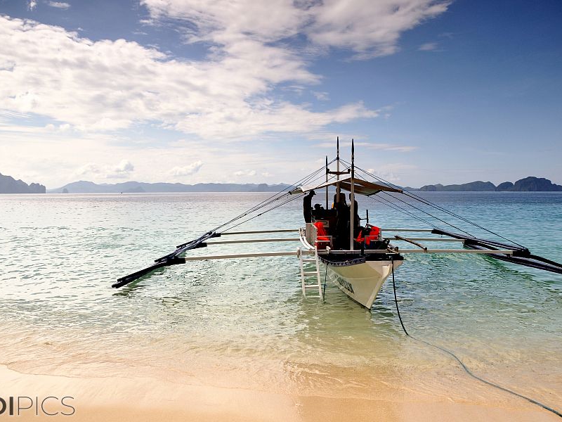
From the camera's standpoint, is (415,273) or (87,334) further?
(415,273)

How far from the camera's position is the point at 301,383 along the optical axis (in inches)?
245

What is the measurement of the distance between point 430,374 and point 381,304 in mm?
4510

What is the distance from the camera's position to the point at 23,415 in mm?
4989

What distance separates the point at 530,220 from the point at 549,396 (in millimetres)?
47230

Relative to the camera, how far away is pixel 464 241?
18388 mm

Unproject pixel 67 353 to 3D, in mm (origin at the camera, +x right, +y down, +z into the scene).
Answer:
(-4465, 2971, 7438)

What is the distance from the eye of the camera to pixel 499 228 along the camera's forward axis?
3687cm

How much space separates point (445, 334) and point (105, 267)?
588 inches

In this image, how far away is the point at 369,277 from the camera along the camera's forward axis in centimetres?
999

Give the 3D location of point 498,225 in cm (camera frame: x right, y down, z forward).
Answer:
(2408, 162, 4041)

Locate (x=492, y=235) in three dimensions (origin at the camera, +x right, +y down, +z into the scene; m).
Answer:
(18.26, 2.17, 31.44)

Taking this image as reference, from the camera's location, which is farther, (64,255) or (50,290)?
(64,255)

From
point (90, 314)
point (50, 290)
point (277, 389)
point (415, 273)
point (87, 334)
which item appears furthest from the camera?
point (415, 273)

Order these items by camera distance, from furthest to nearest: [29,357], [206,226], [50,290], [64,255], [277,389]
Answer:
[206,226] > [64,255] > [50,290] > [29,357] > [277,389]

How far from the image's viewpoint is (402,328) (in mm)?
9110

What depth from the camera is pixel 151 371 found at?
663cm

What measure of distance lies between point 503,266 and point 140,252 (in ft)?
65.9

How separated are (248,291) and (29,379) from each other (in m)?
7.54

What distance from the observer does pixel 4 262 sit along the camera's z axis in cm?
1797

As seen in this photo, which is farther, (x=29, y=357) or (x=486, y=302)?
(x=486, y=302)

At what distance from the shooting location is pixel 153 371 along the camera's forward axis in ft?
21.8

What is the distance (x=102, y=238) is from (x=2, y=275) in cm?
1413
